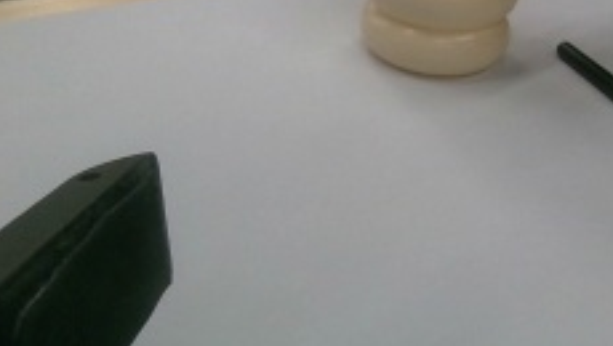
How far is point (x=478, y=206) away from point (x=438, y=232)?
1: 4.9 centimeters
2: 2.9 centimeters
2
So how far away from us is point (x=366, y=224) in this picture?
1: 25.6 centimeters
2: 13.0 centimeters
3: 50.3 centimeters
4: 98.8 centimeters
1
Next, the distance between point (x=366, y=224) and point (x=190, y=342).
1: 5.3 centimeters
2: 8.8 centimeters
2
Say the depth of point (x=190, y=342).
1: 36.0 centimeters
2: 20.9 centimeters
2
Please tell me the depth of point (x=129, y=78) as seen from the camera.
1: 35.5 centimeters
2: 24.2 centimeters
1
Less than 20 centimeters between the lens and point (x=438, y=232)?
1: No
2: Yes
1
